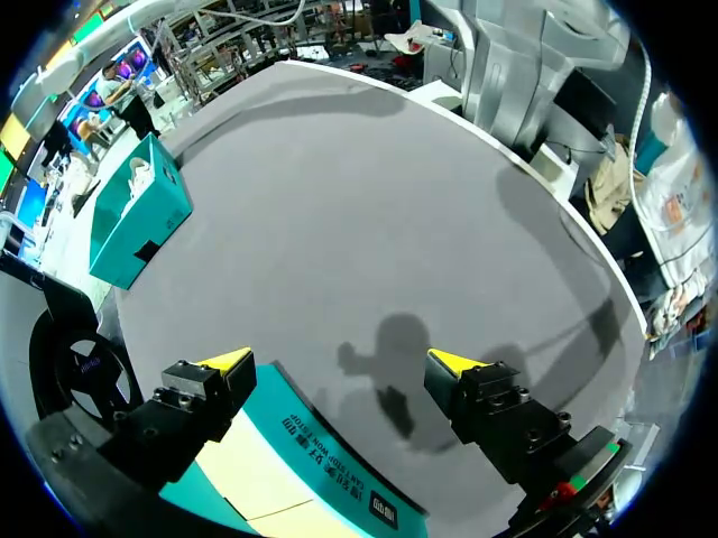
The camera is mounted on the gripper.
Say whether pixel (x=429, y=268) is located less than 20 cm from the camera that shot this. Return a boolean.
False
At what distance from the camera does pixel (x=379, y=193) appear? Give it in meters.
About 0.403 m.
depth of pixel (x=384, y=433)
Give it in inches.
About 10.8 in.
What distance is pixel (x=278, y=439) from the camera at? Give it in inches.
About 7.2 in.
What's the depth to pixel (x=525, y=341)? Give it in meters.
About 0.285 m.
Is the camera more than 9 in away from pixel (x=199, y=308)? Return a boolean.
True
